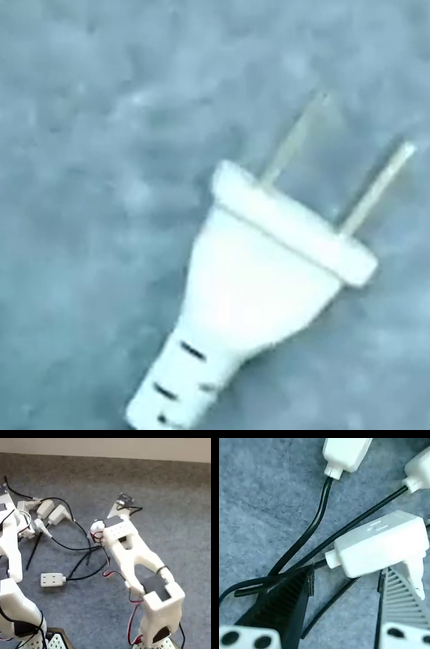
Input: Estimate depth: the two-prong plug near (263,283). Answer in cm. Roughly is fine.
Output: Roughly 13 centimetres.
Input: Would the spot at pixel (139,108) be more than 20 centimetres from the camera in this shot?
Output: No.
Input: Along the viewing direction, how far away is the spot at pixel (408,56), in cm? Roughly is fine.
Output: Roughly 13 centimetres.
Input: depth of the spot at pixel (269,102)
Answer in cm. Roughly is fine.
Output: Roughly 13 centimetres.
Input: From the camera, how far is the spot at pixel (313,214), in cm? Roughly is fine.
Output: Roughly 13 centimetres.
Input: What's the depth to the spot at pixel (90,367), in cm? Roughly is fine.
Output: Roughly 14 centimetres.
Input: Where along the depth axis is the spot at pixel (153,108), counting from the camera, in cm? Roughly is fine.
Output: Roughly 13 centimetres.
